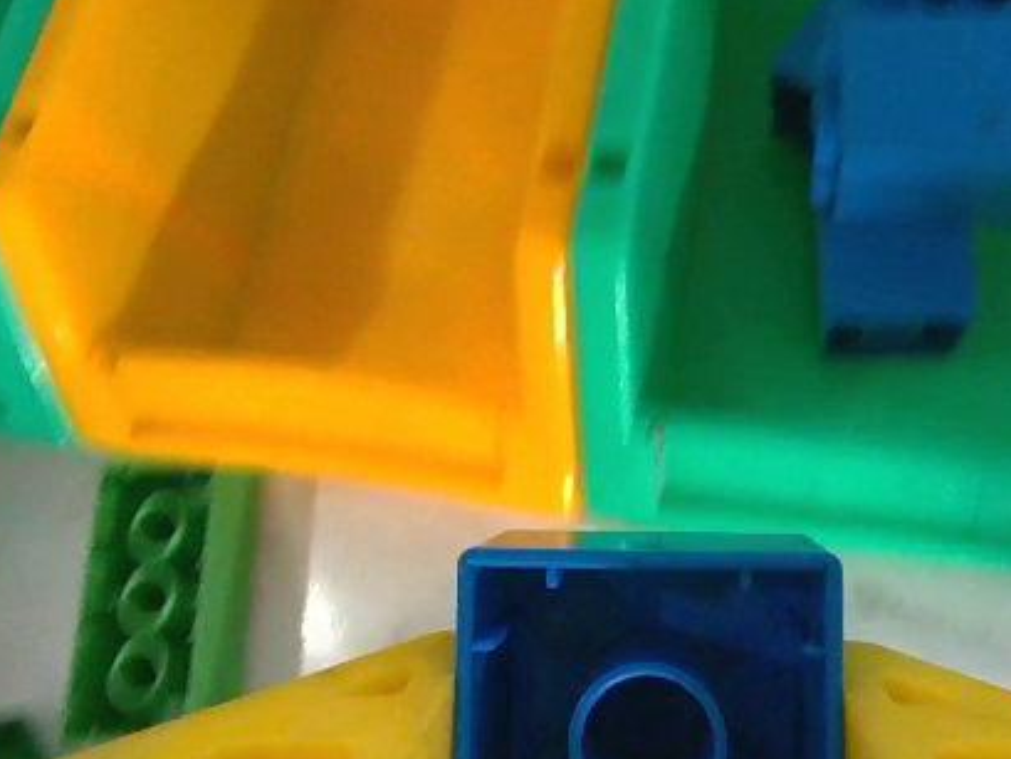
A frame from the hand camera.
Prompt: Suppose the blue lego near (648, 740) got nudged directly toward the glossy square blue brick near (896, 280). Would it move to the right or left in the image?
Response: Right

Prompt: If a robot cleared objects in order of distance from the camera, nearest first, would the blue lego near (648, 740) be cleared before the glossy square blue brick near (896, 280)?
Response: Yes

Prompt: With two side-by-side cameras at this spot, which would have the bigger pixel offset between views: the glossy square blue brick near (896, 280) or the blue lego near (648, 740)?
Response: The blue lego

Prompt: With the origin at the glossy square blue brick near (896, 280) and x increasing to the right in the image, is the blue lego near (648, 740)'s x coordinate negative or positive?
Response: Negative

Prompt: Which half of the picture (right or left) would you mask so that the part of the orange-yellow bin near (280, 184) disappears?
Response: Left

